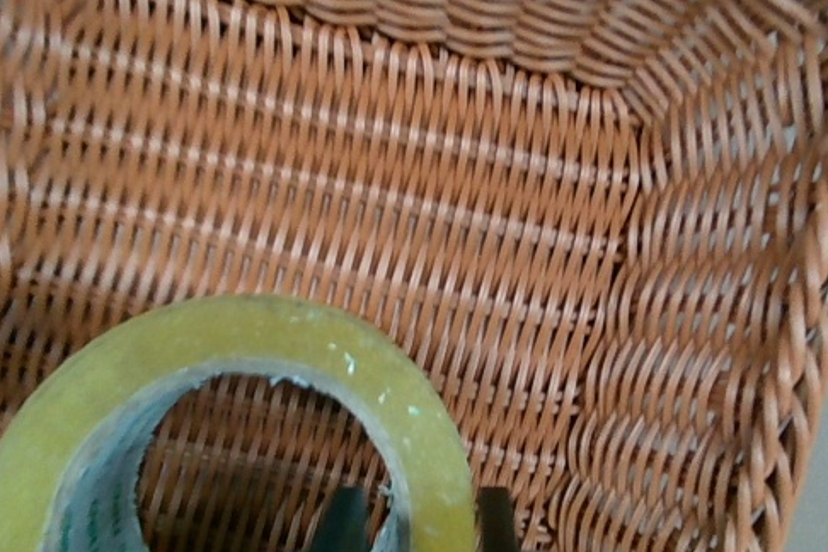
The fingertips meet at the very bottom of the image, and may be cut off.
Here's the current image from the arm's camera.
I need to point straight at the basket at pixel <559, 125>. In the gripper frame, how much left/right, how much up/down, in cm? Right: 4.1 cm, up: 10.4 cm.
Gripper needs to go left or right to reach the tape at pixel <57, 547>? Left.
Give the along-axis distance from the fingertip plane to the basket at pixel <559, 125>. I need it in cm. Approx. 5.0 cm.
